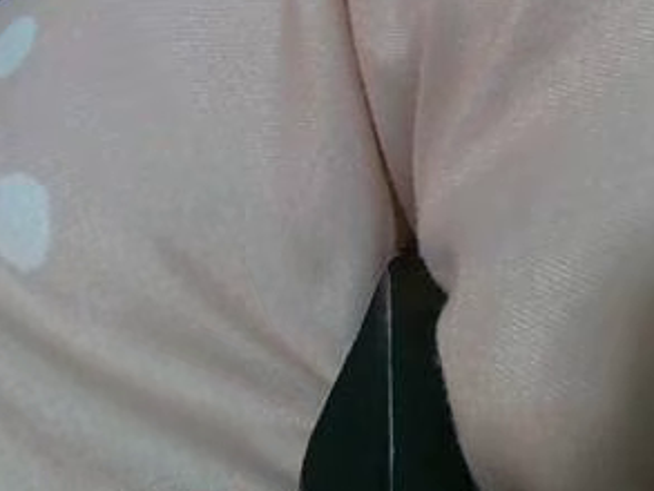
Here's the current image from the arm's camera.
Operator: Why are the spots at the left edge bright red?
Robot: They aren't red; they're pale bluish-white.
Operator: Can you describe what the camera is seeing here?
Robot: This is a close view of soft, pale pinkish-beige fabric with creases and folds running through it. The material parts toward the bottom, showing something dark behind it, and a couple of light shapes appear on one side.
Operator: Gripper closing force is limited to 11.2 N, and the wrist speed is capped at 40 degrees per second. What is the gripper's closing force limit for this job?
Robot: The closing force is limited to 11.2 N.
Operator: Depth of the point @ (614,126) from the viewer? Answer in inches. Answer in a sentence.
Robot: Looking through the camera, the point @ (614,126) is about 2.4 inches away.
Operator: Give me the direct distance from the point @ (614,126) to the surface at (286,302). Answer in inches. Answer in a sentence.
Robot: Measured point to point, the point @ (614,126) and the surface at (286,302) are 2.0 inches apart.
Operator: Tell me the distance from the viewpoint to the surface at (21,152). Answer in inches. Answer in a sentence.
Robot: The depth at the surface at (21,152) is 4.7 inches.
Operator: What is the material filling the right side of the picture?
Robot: Pale pinkish-beige fabric
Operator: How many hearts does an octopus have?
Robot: An octopus has three hearts.
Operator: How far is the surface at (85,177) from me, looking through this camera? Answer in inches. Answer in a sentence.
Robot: Relative to the camera, the surface at (85,177) sits at a depth of 4.5 inches.
